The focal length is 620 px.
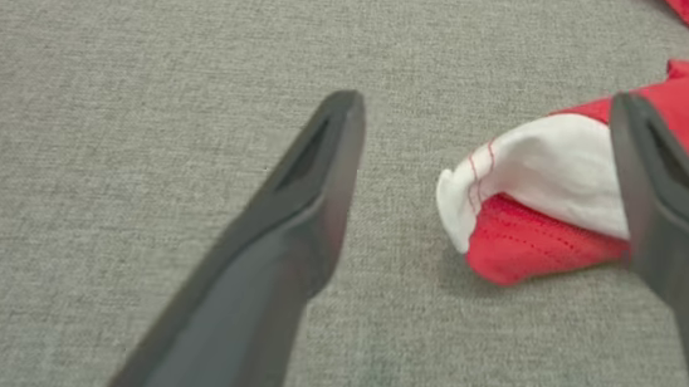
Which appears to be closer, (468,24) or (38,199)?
(38,199)

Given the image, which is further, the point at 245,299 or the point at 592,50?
the point at 592,50

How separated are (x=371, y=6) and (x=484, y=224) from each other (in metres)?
0.119

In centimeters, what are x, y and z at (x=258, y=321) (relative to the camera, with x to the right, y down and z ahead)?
(-0.9, 1.4, 7.4)

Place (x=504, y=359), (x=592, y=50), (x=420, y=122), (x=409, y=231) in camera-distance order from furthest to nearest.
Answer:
(x=592, y=50) > (x=420, y=122) > (x=409, y=231) > (x=504, y=359)

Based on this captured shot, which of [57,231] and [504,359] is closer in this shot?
[504,359]

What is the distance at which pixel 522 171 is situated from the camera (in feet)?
0.520

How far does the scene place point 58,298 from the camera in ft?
0.577

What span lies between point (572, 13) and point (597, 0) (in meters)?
0.018

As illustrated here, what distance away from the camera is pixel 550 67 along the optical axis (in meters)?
0.219

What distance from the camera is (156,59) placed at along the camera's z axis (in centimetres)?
22.6

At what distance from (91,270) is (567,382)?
12.5 centimetres

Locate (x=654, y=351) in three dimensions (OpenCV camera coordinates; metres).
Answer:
(0.081, 0.042, 0.158)

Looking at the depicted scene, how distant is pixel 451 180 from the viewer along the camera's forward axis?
0.156 metres

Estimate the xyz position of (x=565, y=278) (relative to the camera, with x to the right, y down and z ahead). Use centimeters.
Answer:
(6.1, 2.4, 17.0)

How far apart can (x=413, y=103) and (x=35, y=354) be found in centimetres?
12.4

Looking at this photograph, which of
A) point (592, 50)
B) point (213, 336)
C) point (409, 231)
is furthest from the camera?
point (592, 50)

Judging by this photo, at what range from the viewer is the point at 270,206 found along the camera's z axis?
0.276 feet

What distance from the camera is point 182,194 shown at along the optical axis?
192mm

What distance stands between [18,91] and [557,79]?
0.183 m

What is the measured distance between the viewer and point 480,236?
0.163 metres

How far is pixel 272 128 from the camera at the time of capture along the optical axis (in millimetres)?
205
